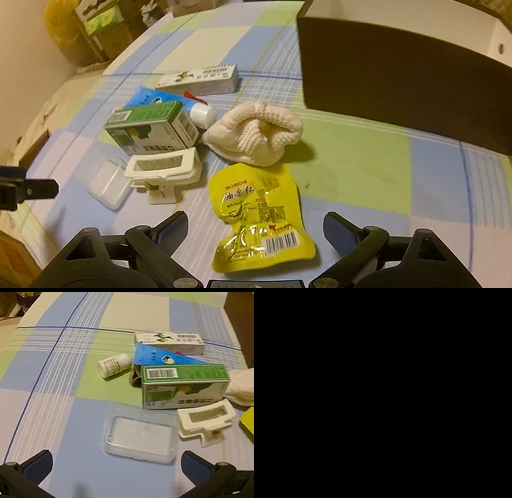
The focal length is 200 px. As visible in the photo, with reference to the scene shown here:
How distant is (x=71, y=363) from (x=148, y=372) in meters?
0.150

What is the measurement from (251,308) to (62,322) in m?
0.404

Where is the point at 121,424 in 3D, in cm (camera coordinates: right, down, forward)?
(-0.8, 3.8, 26.0)

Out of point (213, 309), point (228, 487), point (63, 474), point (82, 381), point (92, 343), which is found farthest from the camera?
point (213, 309)

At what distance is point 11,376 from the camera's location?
30.6 centimetres

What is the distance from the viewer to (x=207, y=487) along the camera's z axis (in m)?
0.072

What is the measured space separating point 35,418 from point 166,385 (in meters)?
0.184

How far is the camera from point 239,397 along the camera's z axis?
26.7 cm

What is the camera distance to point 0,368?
12.43 inches

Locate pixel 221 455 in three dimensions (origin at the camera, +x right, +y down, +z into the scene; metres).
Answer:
(0.130, 0.080, 0.237)

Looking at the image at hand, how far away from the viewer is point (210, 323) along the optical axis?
0.422m

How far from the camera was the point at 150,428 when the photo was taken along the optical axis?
257mm

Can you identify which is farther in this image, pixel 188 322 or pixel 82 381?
pixel 188 322

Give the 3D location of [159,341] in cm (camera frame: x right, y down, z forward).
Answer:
(5.7, -9.2, 32.9)

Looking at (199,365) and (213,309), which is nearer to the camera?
(199,365)

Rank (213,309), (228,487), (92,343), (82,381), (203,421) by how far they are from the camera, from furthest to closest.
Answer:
(213,309) → (92,343) → (82,381) → (203,421) → (228,487)

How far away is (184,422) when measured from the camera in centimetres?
23.6

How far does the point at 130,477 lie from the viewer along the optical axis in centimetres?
21.9

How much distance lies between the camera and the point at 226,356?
1.174ft

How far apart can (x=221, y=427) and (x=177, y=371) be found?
9.1 centimetres

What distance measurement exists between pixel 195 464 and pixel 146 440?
5.24 inches

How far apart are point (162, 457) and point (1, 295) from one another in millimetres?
1180

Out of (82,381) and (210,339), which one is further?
(210,339)
